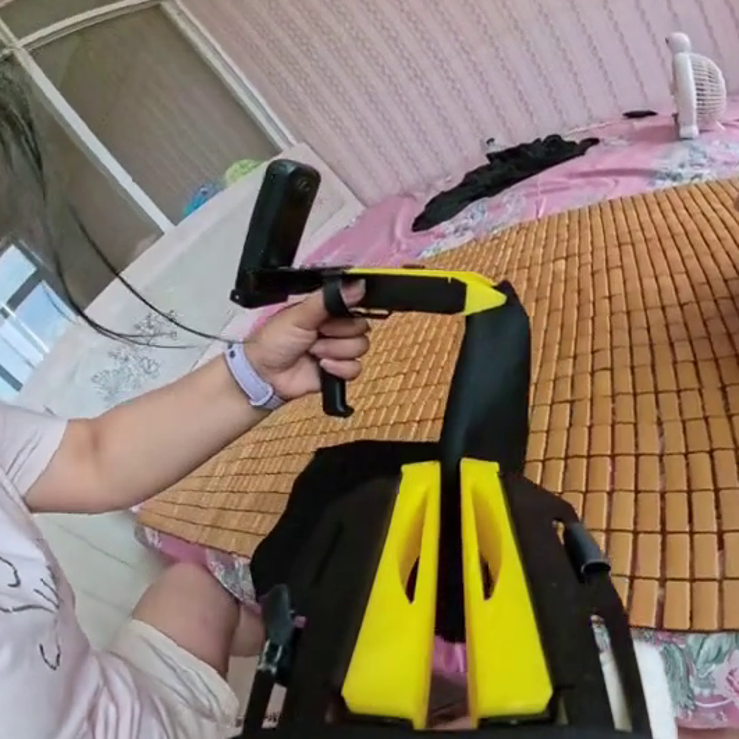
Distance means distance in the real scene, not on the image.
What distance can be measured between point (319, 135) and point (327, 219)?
0.53 meters

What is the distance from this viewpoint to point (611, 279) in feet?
1.85

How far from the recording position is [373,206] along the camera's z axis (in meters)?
2.30

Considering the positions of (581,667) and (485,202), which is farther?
(485,202)

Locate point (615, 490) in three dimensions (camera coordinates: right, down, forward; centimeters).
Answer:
(24.0, 11.0, 31.8)

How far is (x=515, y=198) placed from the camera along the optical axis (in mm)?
1110

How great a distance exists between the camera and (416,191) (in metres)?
1.98

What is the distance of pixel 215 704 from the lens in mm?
402

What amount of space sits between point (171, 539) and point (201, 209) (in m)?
1.46

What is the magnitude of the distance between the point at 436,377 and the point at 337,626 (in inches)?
23.81

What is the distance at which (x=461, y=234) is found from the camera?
112.7 cm

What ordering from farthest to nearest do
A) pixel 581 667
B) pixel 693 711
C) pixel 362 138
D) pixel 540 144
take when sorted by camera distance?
pixel 362 138 → pixel 540 144 → pixel 693 711 → pixel 581 667

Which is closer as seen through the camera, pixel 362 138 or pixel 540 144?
pixel 540 144

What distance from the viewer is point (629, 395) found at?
38.6 cm

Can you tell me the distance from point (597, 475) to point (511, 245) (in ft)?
2.18

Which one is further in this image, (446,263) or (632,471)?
(446,263)

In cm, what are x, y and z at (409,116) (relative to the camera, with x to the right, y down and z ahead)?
(15.3, -137.3, 193.0)

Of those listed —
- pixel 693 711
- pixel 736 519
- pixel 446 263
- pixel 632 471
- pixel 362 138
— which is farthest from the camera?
pixel 362 138

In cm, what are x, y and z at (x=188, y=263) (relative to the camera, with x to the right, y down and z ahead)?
(-79.7, -48.5, 166.3)

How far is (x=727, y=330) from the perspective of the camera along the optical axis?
0.36 metres

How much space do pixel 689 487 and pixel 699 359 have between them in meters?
0.18

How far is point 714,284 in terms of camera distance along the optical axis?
42.1 centimetres

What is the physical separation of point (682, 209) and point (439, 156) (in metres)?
1.69
